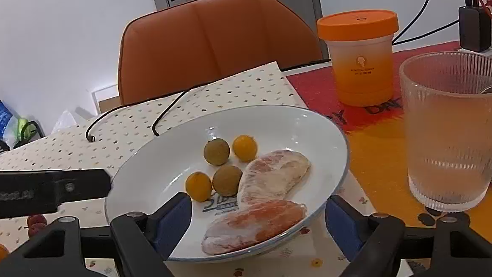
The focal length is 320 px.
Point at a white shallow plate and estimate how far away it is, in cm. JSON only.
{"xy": [155, 173], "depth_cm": 29.7}
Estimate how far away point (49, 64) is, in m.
1.590
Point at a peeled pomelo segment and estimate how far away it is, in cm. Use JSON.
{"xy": [242, 229], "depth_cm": 18.4}
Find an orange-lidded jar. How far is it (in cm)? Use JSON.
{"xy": [357, 38], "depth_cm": 33.3}
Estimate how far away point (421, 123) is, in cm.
18.3
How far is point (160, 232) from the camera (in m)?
0.095
